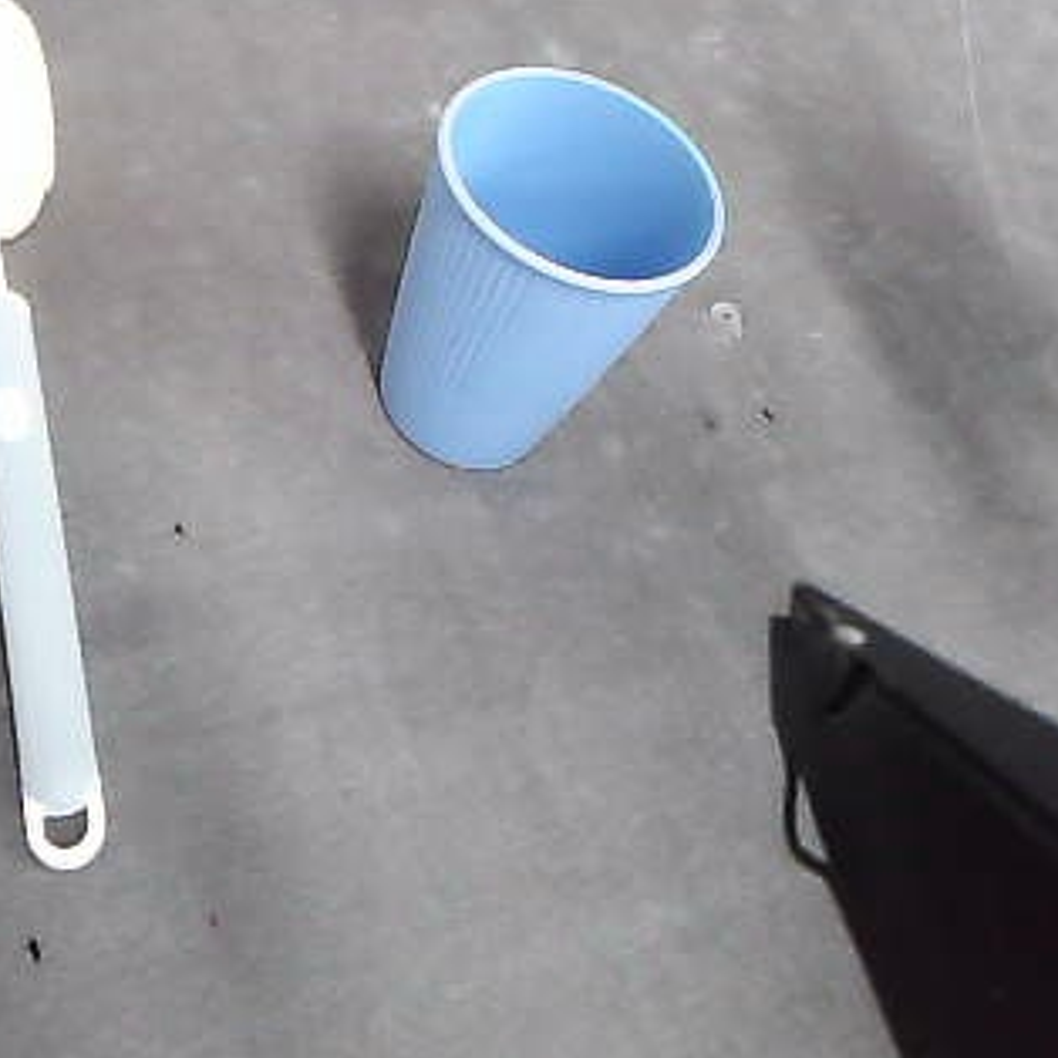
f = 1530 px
the grey handle camera depth: 38.8 centimeters
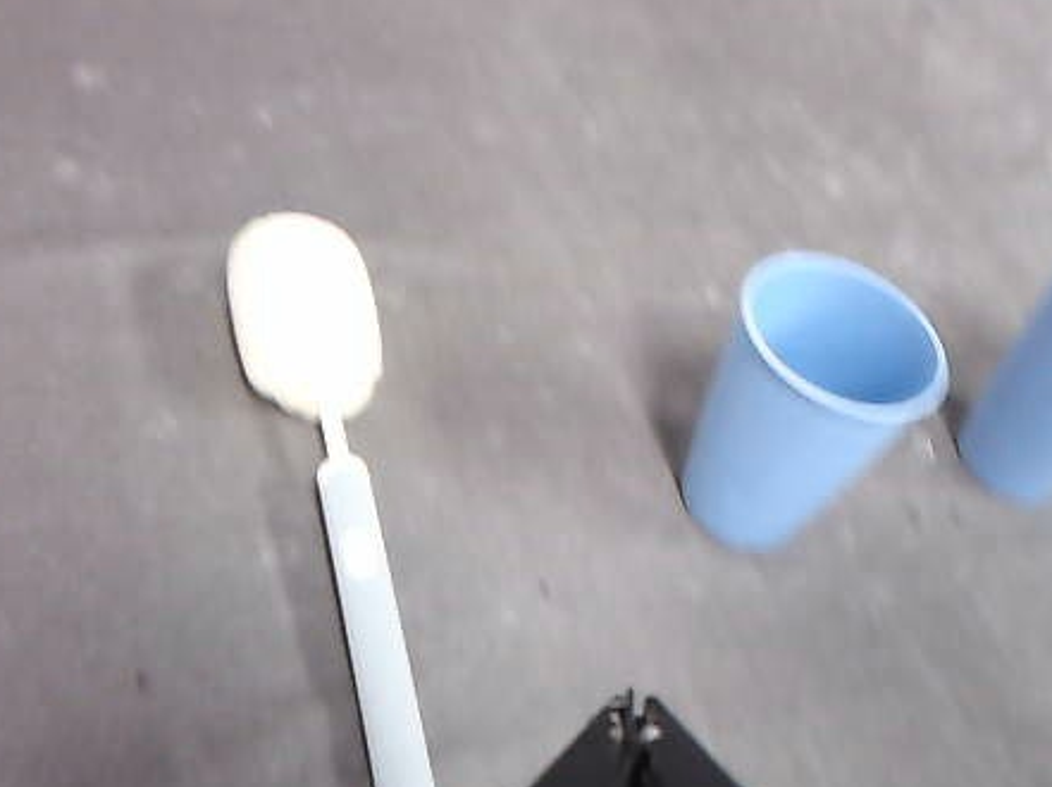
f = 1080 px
the cup seen at <831, 366> camera depth: 45.2 centimeters
